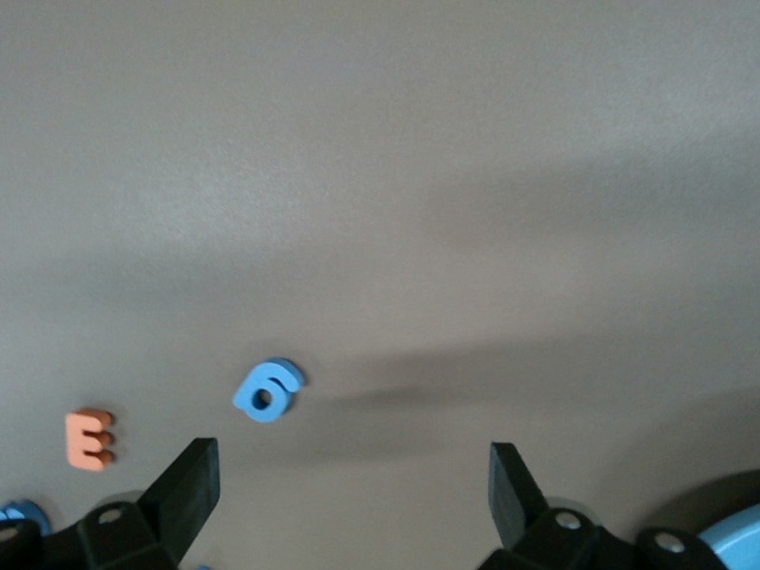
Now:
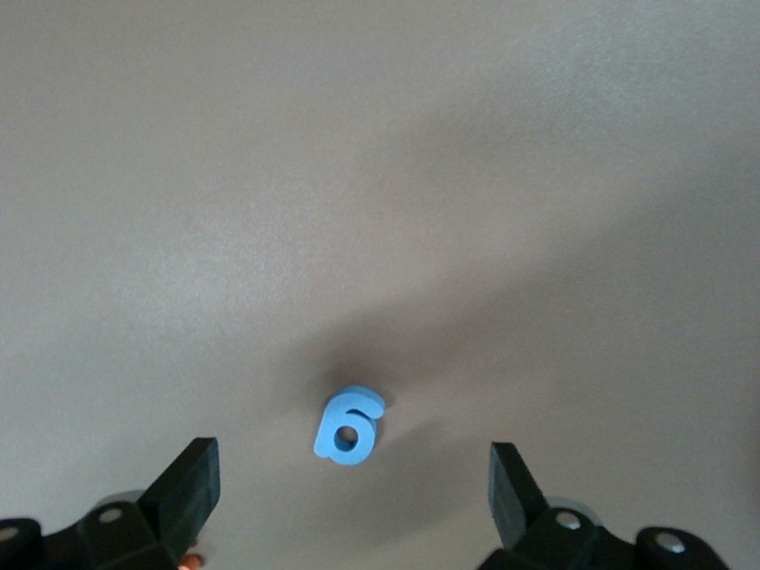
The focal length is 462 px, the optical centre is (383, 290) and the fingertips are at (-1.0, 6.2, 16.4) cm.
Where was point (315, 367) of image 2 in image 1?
[254, 333]
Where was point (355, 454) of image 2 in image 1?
[266, 414]
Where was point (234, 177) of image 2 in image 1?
[239, 156]
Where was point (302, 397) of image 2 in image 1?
[236, 354]
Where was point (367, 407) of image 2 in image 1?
[286, 380]
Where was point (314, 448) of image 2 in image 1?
[233, 398]
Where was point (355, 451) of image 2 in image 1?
[267, 412]
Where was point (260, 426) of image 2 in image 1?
[195, 366]
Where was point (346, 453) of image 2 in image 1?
[258, 411]
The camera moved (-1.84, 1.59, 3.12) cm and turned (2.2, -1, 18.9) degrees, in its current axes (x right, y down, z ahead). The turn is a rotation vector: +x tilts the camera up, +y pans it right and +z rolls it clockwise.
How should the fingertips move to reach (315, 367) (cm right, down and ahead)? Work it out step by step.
Match in image 1: (254, 333)
Lens distortion: small
Without the rotation = (254, 333) rotated by (-2.2, 1, -18.9) degrees = (286, 389)
Disparity in x = 286 - 315 = -29 px
Pixels from centre = 286 - 383 = -97 px
Depth = (focal length · move right - pixels from centre · move ahead) / disparity = (462 · (-1.84) - (-97) · 3.12) / (-29) = (-850.08 - (-302.64)) / (-29) = -547.44 / (-29) = 18.9 cm
Right of the camera = (x - centre x) · depth / focal length = (315 - 383) · 18.9 / 462 = -2.8 cm
Down from the camera = (y - centre y) · depth / focal length = (367 - 290) · 18.9 / 462 = 3.1 cm
From the fingertips = (right, down, depth) - fingertips = (-2.8, 3.1, 18.9) - (-1.0, 6.2, 16.4) = (-1.8, -3.1, 2.5) cm
Is that point where the fingertips would close? no
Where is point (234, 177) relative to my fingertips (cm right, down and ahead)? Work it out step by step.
Match in image 1: (239, 156)
Lens distortion: small
Without the rotation = (239, 156) rotated by (-2.2, 1, -18.9) degrees = (217, 227)
Disparity in y = 227 - 177 = 50 px
Pixels from centre = 227 - 290 = -63 px
Depth = (focal length · move down - pixels from centre · move ahead) / disparity = (462 · 1.59 - (-63) · 3.12) / 50 = (734.58 - (-196.56)) / 50 = 931.14 / 50 = 18.6 cm
Right of the camera = (x - centre x) · depth / focal length = (234 - 383) · 18.6 / 462 = -6.0 cm
Down from the camera = (y - centre y) · depth / focal length = (177 - 290) · 18.6 / 462 = -4.5 cm
From the fingertips = (right, down, depth) - fingertips = (-6.0, -4.5, 18.6) - (-1.0, 6.2, 16.4) = (-5.0, -10.7, 2.2) cm
Is that point where the fingertips would close? no
